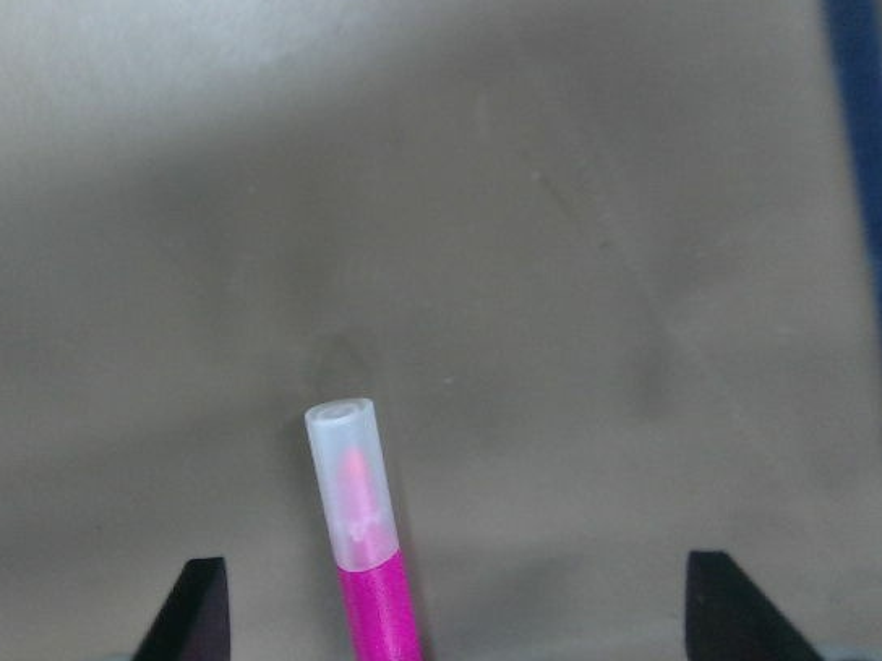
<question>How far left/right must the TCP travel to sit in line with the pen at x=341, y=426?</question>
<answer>Probably 0.9 in left.</answer>
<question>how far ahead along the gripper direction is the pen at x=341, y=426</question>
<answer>0.3 in along the approach axis.</answer>
